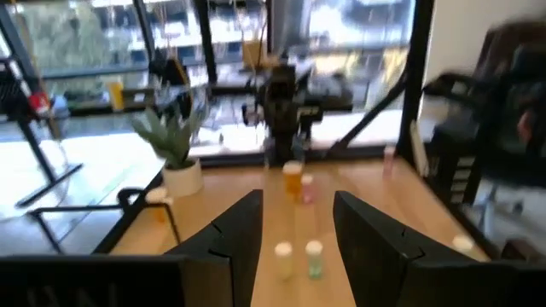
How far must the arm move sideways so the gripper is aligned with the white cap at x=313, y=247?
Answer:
right: 5.1 cm
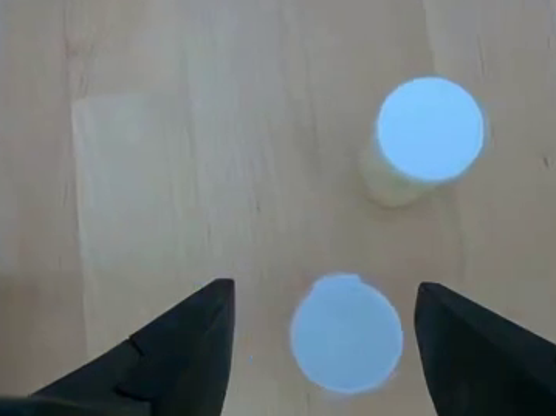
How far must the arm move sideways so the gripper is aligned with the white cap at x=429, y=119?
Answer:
right: 2.6 cm
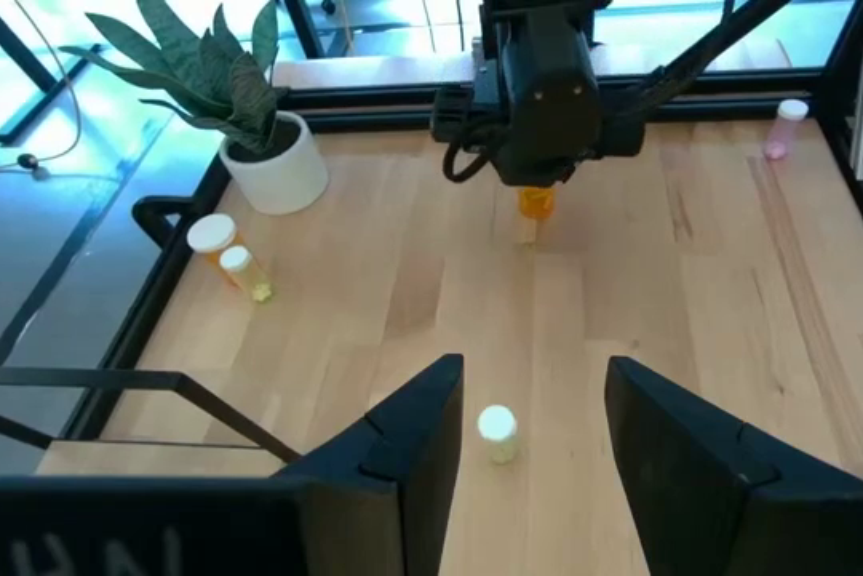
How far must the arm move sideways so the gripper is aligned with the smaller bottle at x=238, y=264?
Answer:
left: 24.6 cm
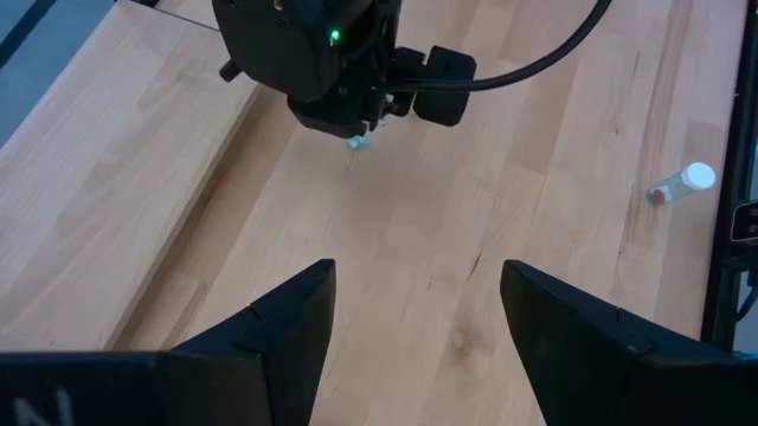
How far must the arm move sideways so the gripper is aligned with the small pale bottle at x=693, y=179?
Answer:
right: 28.4 cm
